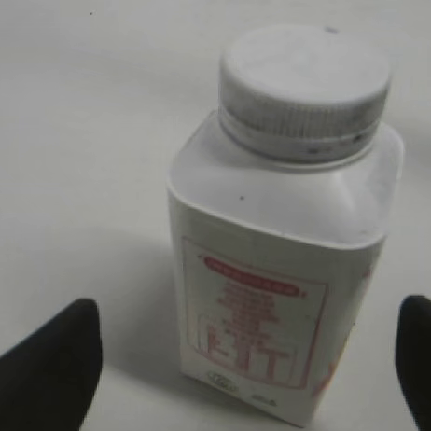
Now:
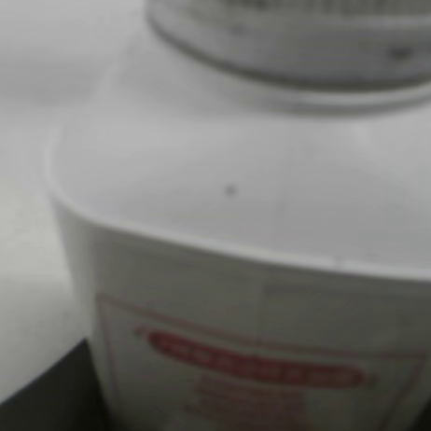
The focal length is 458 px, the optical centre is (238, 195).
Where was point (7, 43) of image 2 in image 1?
out of view
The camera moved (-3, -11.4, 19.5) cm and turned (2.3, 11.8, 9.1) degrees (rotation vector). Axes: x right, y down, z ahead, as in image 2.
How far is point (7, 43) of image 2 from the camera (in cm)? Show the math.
Same point in image 1: out of view, so can't triangulate
Depth by eye ≈ 27.8 cm
